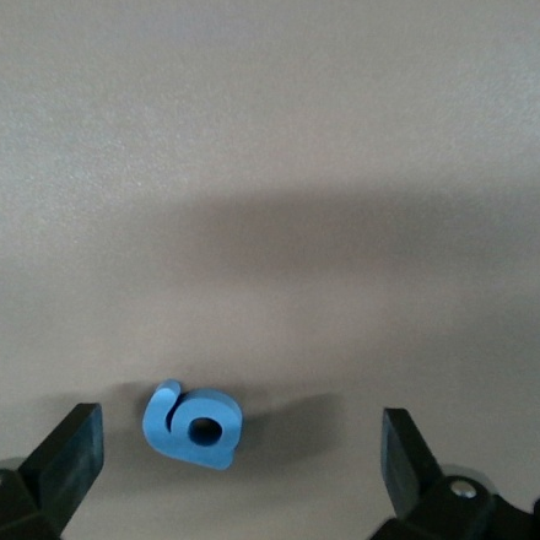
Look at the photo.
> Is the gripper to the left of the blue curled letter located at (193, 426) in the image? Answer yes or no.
no
